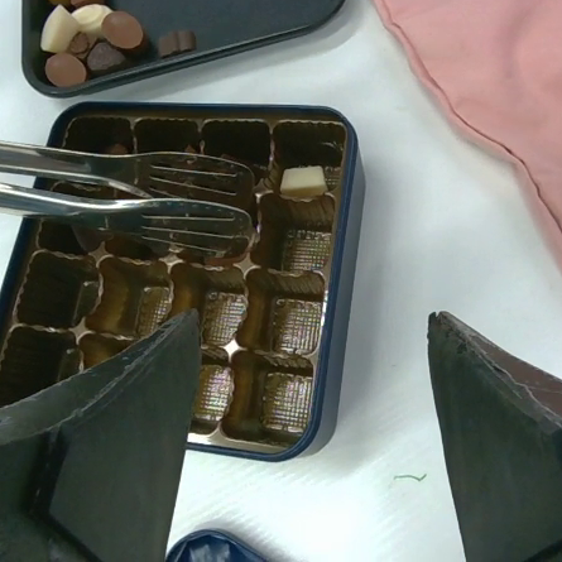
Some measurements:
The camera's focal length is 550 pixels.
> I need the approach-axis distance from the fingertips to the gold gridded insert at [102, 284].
Approx. 4.0 in.
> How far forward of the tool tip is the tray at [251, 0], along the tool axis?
Around 12.6 in to go.
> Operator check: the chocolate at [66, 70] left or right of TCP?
My answer: left.
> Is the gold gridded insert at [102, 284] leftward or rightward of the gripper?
Going by the photo, left.
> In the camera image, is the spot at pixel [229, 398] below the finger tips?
Yes.
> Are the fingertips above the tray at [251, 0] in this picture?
No.
